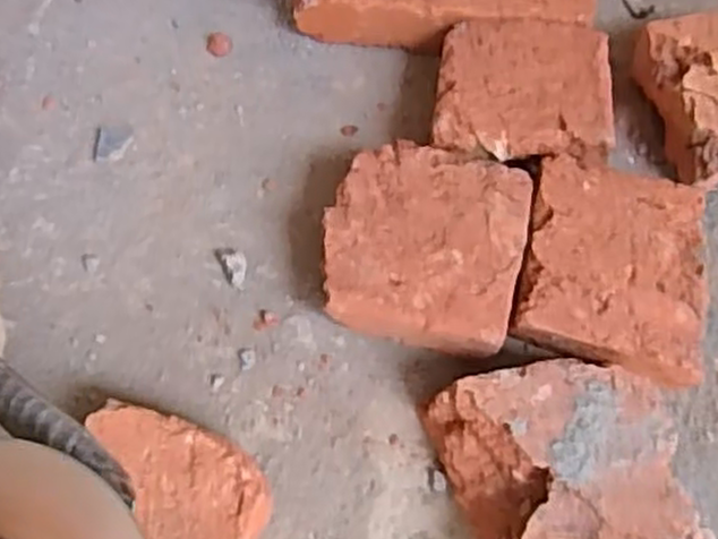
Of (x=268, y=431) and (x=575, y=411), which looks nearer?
(x=575, y=411)

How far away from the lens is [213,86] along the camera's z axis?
54.7 centimetres

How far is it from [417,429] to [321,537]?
7.2 centimetres

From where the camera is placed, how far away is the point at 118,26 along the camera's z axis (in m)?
0.559

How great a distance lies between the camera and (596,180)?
1.497 ft

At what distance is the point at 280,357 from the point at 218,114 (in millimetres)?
170

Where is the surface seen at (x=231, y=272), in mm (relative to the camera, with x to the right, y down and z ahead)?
(-75, 0, 488)

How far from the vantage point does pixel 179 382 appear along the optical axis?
0.471 metres

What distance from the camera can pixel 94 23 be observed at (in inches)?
22.08

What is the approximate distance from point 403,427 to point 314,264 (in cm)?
10.4

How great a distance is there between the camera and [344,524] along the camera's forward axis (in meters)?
0.446

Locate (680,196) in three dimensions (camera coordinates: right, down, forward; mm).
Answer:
(170, -41, 451)

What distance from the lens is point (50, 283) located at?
0.492 metres

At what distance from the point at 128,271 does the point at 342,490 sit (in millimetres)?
175

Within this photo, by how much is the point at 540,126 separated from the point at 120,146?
0.260 metres

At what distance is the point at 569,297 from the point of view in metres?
0.440

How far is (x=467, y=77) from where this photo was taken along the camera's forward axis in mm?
484

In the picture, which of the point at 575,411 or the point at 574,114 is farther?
the point at 574,114

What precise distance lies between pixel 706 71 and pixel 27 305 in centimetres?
41.5

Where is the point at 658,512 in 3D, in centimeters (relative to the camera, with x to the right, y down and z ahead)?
(13.2, 10.4, 40.0)
